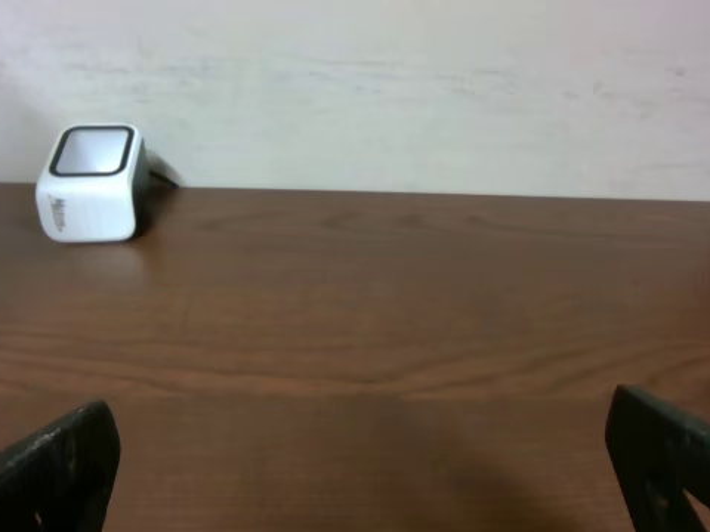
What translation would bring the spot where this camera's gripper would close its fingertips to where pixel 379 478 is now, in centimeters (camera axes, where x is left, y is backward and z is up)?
(-1.4, -16.9, -8.2)

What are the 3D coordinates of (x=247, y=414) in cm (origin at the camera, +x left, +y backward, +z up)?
(6.7, -29.9, -9.3)

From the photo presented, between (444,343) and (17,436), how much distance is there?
0.925 feet

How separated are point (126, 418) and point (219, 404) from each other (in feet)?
0.183

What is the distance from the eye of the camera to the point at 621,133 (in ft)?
1.842

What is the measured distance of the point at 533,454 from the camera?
0.280 metres

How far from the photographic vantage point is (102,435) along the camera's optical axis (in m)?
0.088

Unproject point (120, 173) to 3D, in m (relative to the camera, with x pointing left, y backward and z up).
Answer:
(0.224, -0.456, 0.089)

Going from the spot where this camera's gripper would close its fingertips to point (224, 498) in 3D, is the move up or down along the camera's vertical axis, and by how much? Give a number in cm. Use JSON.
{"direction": "down", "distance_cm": 8.8}

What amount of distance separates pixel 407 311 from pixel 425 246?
11.3 centimetres

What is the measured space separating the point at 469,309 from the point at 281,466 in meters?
0.204

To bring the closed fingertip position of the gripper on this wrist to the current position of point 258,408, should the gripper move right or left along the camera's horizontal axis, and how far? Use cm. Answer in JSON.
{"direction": "left", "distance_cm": 6.0}

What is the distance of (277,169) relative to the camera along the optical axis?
1.911 feet

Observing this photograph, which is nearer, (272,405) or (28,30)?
(272,405)

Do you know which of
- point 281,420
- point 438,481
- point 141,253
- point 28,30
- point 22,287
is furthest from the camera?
point 28,30

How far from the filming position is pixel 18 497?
0.067m

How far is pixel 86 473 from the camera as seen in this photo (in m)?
0.082

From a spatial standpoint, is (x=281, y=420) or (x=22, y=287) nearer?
(x=281, y=420)

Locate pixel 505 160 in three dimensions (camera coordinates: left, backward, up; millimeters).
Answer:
(-181, -578, 127)

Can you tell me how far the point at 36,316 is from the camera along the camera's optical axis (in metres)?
0.372

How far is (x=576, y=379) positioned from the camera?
1.096 ft

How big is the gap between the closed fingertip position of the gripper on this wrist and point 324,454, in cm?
19.6

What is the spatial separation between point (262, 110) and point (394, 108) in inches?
5.92

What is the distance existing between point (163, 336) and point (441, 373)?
206 mm

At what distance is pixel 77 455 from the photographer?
3.14 inches

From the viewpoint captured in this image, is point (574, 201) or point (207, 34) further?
point (574, 201)

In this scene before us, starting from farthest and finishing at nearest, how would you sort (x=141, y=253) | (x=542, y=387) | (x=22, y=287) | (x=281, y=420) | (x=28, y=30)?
(x=28, y=30) > (x=141, y=253) > (x=22, y=287) > (x=542, y=387) > (x=281, y=420)
